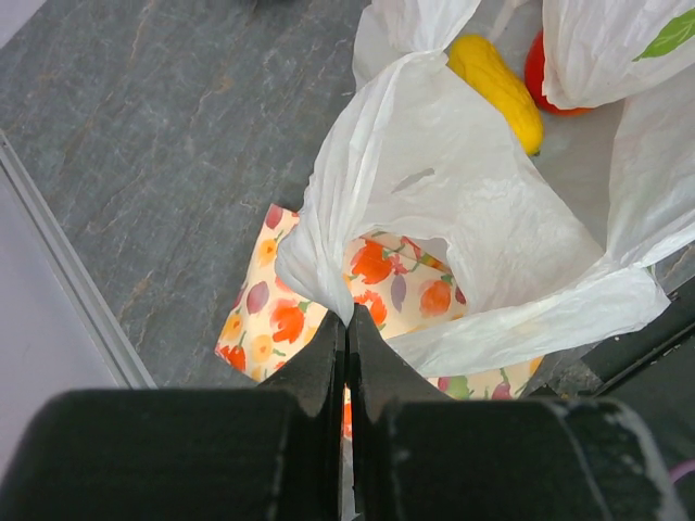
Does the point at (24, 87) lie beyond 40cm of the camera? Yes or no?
Yes.
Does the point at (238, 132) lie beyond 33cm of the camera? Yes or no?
Yes.
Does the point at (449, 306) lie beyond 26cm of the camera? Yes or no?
Yes.
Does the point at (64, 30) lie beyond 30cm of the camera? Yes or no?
Yes.
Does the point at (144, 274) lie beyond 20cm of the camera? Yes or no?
Yes.
